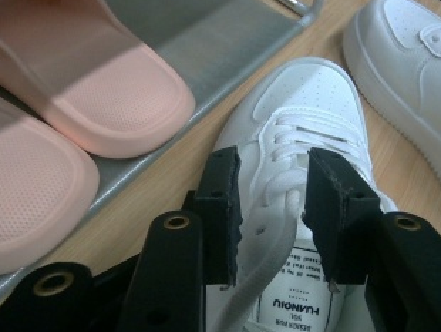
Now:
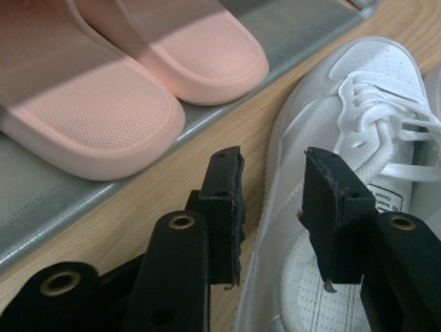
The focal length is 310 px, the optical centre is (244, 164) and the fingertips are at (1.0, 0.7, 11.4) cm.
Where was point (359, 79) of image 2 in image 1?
[282, 119]
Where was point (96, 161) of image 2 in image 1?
out of view
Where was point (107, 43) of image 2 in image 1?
[2, 103]
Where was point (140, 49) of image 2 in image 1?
[42, 104]
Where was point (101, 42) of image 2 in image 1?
out of view
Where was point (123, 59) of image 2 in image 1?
[19, 121]
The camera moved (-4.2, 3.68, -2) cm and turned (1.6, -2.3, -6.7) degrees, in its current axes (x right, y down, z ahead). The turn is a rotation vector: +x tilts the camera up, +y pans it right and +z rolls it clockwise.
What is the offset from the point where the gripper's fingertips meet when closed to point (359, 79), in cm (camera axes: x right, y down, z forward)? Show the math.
Match in image 1: (282, 119)
Lens distortion: small
Corrected for the turn = (282, 119) rotated by (-1.6, 2.3, 6.7) degrees = (299, 133)
Disparity in x = 299 - 359 = -60 px
Pixels from centre = 299 - 244 = 55 px
Depth = (focal length * move right - pixels from centre * move ahead) / disparity = (310 * (-4.2) - 55 * (-2)) / (-60) = (-1302 - (-110)) / (-60) = -1192 / (-60) = 19.9 cm
Right of the camera = (x - centre x) * depth / focal length = (359 - 244) * 19.9 / 310 = 7.4 cm
Down from the camera = (y - centre y) * depth / focal length = (79 - 164) * 19.9 / 310 = -5.5 cm
From the fingertips = (right, down, depth) - fingertips = (7.4, -5.5, 19.9) - (1.0, 0.7, 11.4) = (6.4, -6.2, 8.5) cm
Between the fingers? no
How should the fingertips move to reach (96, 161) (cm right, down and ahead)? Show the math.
Match in image 1: out of view, so can't triangulate
Estimated depth ≈ 17.7 cm
Right of the camera ≈ -8.6 cm
Down from the camera ≈ -0.1 cm
From the fingertips = (right, down, depth) - fingertips = (-8.6, -0.1, 17.7) - (1.0, 0.7, 11.4) = (-9.6, -0.8, 6.3) cm
Between the fingers? no
